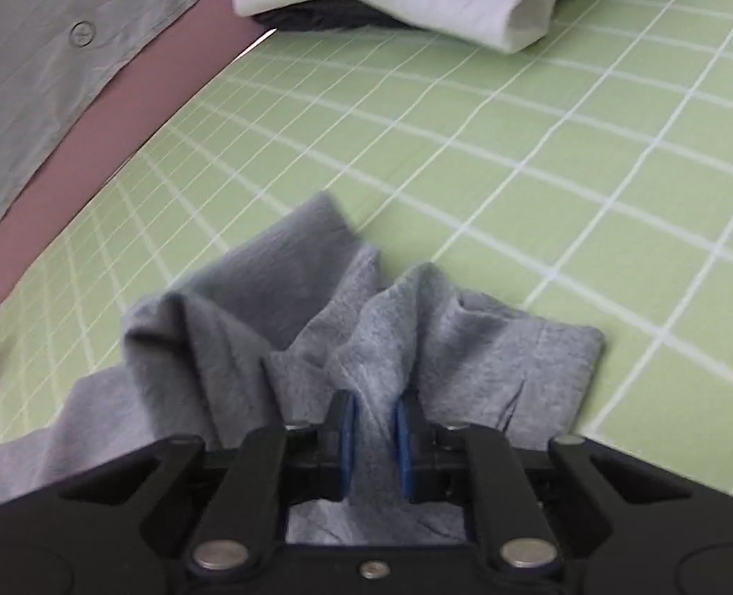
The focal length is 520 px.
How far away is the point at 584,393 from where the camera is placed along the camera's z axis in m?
0.142

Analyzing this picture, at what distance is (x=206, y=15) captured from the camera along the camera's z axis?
49.7 centimetres

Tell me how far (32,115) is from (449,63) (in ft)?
1.420

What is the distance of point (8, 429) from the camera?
1.045 ft

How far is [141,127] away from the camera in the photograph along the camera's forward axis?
50.4 cm

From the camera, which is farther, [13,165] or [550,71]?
[13,165]

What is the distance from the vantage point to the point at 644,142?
0.189m

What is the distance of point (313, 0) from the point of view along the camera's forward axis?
1.263ft

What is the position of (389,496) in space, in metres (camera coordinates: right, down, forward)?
(0.006, 0.053, 0.133)

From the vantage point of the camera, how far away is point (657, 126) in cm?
19.1

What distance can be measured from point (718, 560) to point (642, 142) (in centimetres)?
18.6

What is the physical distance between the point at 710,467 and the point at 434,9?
0.257 metres

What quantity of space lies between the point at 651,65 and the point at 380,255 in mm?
164

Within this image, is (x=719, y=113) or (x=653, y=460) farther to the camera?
(x=719, y=113)

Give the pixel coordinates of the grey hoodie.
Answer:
(368, 327)

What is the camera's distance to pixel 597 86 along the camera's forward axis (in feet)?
0.729

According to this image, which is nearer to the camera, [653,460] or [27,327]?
[653,460]

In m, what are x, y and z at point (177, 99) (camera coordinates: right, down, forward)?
(-0.205, -0.211, 0.511)

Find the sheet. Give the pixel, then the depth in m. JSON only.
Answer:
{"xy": [685, 206], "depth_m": 0.164}
